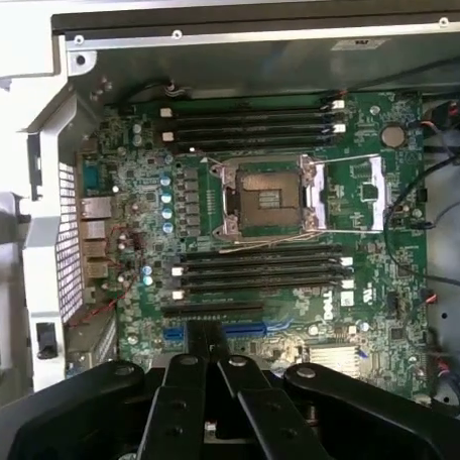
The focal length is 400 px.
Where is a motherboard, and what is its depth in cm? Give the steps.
Position in the image: (232, 212)
Endpoints: (248, 98), (257, 355)
Span in the image = sqrt((257 - 248)**2 + (355 - 98)**2) = 257 px
Real span ~ 23.2 cm
Distance from the camera = focal length * real span / span in the image = 400 * 23.2 / 257 = 36.1 cm
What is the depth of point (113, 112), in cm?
35.3
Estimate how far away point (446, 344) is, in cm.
37.9
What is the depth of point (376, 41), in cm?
24.1
